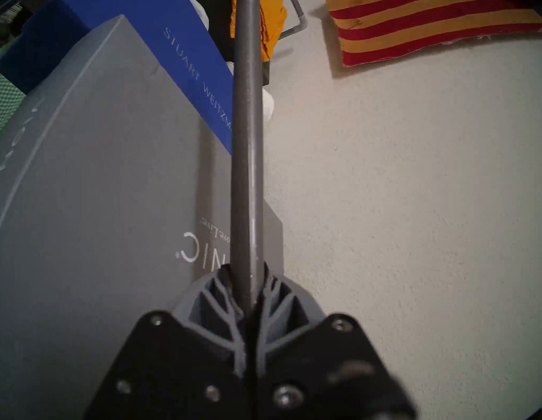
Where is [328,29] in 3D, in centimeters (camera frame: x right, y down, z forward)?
(14.2, -42.4, 56.1)

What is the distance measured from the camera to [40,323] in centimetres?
6.0

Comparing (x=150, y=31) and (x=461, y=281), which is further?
(x=461, y=281)

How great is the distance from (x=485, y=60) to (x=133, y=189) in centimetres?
55.9

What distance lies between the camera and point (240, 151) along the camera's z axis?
0.360ft

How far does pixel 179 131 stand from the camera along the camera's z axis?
146 mm

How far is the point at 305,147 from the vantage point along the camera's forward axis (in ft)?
1.43

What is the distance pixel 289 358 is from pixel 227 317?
28mm

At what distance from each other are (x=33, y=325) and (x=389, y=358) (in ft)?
1.03

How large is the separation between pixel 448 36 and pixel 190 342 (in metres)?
0.60

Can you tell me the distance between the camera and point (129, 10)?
149 mm

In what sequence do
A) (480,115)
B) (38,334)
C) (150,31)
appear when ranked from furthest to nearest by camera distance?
(480,115) → (150,31) → (38,334)

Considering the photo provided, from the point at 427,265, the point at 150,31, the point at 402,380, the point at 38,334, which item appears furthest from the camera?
the point at 427,265

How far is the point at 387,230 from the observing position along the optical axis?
0.33 metres

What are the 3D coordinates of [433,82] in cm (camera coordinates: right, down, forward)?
(27.1, -20.8, 39.4)

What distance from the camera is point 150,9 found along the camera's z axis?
0.17 meters

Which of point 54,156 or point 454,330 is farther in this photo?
point 454,330

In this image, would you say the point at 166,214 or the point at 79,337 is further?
the point at 166,214

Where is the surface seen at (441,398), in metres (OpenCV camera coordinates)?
(0.178, 0.194, 0.228)

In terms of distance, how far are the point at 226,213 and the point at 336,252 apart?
0.651ft

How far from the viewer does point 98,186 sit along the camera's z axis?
0.09 metres

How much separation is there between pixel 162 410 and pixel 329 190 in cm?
36.2

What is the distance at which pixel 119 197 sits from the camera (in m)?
0.10
